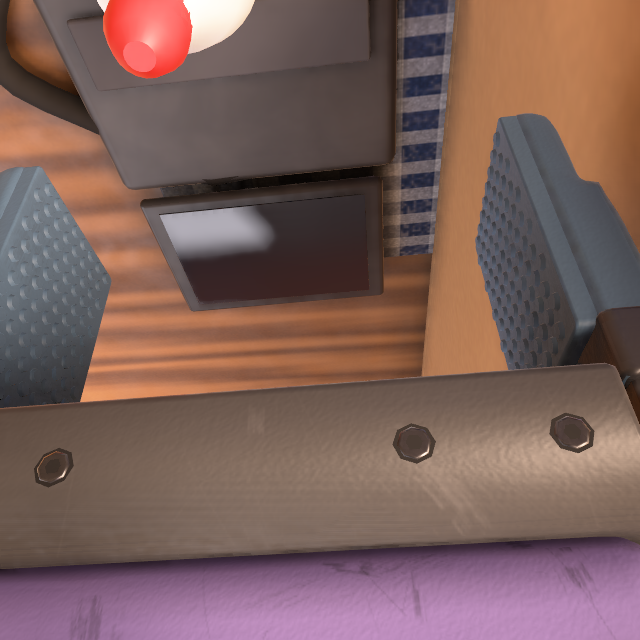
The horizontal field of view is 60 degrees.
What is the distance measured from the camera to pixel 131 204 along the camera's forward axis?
0.393 meters

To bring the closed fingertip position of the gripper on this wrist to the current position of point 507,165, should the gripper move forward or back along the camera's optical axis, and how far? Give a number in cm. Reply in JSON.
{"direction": "back", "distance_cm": 2.3}

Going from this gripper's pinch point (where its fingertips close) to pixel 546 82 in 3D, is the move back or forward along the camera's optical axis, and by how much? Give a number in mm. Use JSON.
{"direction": "forward", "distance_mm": 41}

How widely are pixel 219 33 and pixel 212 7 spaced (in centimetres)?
1.4

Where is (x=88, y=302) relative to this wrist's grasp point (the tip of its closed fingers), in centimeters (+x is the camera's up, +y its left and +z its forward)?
(-2.2, 4.5, 0.2)

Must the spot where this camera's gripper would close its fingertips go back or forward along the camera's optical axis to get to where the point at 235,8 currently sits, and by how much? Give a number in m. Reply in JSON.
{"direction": "forward", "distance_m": 0.042}

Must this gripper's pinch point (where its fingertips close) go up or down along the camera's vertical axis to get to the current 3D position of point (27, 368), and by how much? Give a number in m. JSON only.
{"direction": "down", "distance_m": 0.035}

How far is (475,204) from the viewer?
27.5 cm

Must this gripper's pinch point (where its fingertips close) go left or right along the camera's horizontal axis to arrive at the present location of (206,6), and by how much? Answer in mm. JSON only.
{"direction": "left", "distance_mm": 23}

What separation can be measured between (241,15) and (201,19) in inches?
0.99

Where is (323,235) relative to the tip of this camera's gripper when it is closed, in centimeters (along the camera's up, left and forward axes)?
(3.3, -1.2, 25.3)

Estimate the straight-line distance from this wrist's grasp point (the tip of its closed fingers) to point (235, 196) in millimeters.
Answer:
238

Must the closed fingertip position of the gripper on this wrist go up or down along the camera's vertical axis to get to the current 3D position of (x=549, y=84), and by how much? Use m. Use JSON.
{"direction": "up", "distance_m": 0.046}

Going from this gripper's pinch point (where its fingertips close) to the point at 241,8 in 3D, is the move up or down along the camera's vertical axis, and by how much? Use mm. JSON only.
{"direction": "up", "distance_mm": 73}

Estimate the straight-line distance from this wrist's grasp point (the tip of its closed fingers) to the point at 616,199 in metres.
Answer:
0.081

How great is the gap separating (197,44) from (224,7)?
0.014m

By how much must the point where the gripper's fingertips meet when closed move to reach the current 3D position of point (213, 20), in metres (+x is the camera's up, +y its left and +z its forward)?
(0.064, 0.022, 0.036)

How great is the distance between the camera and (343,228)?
377 mm

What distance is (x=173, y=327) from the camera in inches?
20.22

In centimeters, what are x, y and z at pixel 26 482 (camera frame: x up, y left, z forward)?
(-1.9, 3.5, 6.5)
